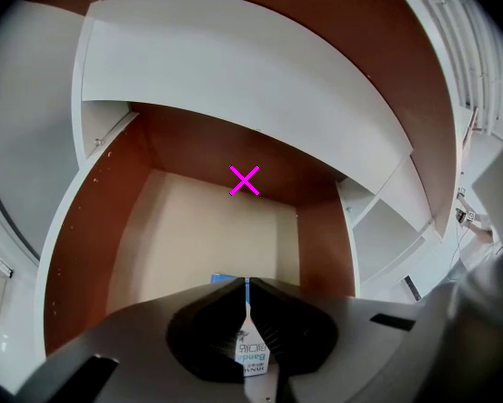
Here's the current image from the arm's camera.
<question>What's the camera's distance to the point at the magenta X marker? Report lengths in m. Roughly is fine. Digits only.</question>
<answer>0.22</answer>
